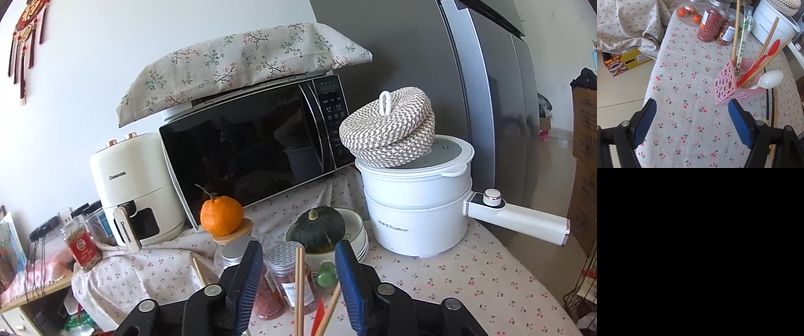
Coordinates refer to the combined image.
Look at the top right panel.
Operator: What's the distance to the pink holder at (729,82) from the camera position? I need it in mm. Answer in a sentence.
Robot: The pink holder at (729,82) sits 206 mm from the camera.
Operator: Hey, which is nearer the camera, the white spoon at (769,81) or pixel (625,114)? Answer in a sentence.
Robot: Of the white spoon at (769,81) and pixel (625,114), nearest the camera position is the white spoon at (769,81).
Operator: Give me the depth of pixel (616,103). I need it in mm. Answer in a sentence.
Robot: Pixel (616,103) is at a depth of 460 mm.
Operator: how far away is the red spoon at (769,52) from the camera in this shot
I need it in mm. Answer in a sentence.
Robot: The camera sees the red spoon at (769,52) at a depth of 197 mm.
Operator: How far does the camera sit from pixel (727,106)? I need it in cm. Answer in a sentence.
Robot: Measured from the camera, pixel (727,106) is 27.3 cm away.
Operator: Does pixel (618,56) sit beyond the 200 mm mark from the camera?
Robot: yes
